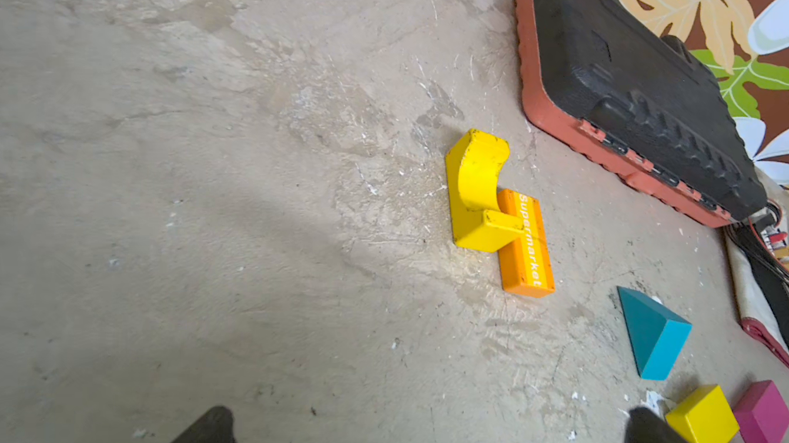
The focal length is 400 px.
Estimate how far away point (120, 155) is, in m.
0.150
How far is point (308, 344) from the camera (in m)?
0.158
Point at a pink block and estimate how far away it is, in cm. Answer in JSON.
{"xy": [762, 413], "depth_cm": 29.1}
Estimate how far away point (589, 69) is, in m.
0.275
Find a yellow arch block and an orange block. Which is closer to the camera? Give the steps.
Yellow arch block: at (484, 228), depth ≈ 20.3 cm
Orange block: at (523, 257), depth ≈ 22.5 cm
Compare the depths: 20.3 < 22.5
Closer to the camera: yellow arch block
